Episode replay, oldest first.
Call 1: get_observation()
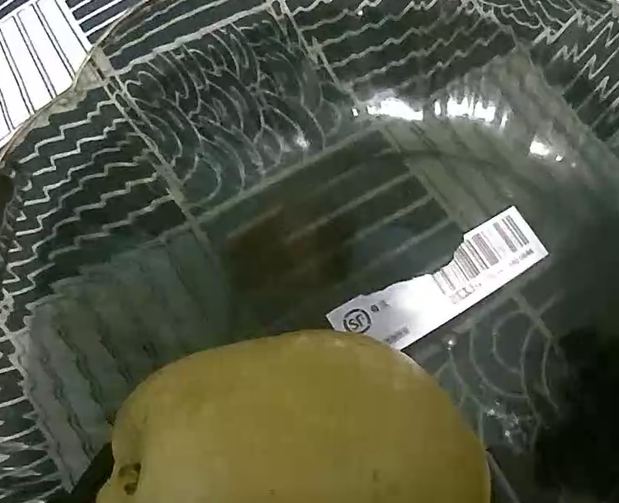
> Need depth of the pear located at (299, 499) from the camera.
around 0.067 m
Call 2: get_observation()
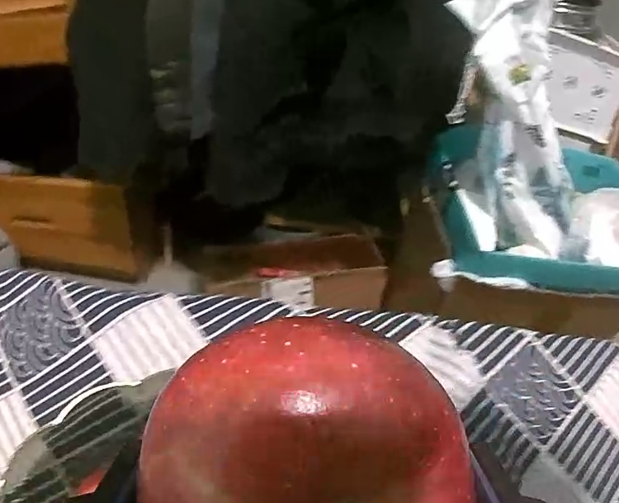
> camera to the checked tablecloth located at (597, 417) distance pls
around 0.359 m
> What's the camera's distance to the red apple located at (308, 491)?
around 0.077 m
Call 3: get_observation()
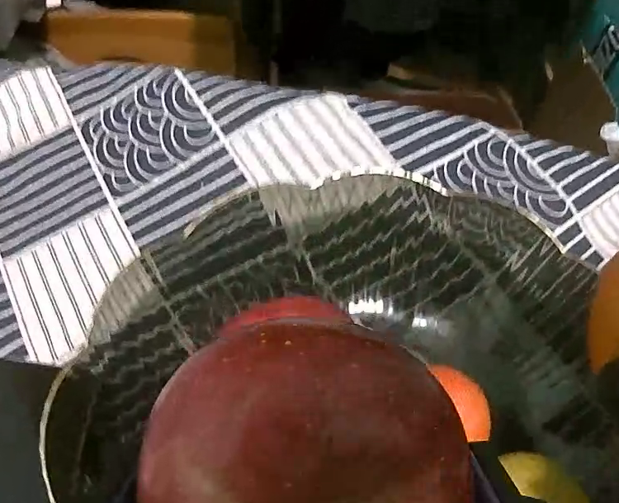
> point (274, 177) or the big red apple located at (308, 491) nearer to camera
the big red apple located at (308, 491)
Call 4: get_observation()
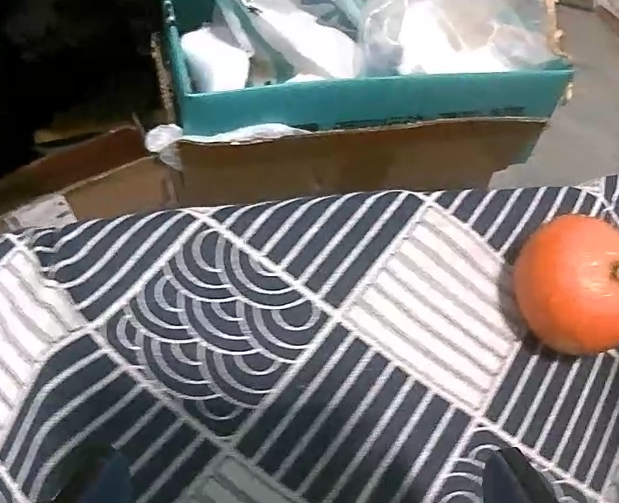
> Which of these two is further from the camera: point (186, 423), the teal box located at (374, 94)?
the teal box located at (374, 94)
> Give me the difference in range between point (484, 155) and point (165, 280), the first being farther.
around 0.252 m
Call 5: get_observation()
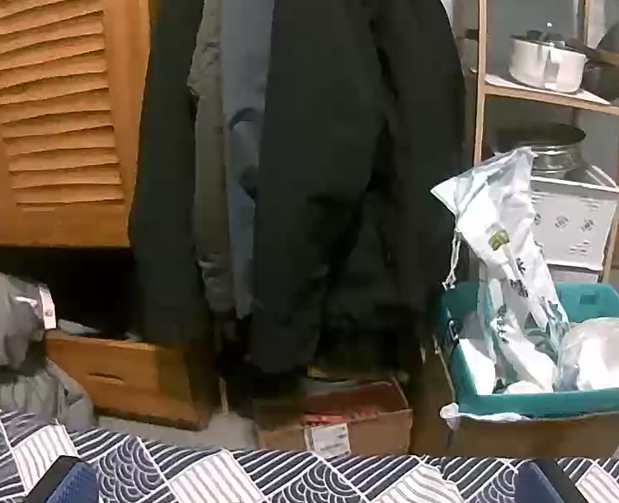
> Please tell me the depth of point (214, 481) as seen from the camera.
around 0.466 m
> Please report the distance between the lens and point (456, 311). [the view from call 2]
around 0.590 m
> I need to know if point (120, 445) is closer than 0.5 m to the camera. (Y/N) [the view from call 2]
Y
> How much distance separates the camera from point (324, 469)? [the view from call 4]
around 0.179 m
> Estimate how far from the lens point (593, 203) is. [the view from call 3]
around 0.268 m
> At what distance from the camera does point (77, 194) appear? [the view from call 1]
around 0.156 m
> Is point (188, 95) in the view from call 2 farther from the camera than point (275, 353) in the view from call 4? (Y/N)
Y
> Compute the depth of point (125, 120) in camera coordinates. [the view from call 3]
around 0.292 m
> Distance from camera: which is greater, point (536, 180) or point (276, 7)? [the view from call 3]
point (276, 7)
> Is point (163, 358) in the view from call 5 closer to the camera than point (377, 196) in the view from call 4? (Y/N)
N
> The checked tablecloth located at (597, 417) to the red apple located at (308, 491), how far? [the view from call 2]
around 0.384 m
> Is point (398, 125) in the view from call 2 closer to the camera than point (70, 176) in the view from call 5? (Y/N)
Y
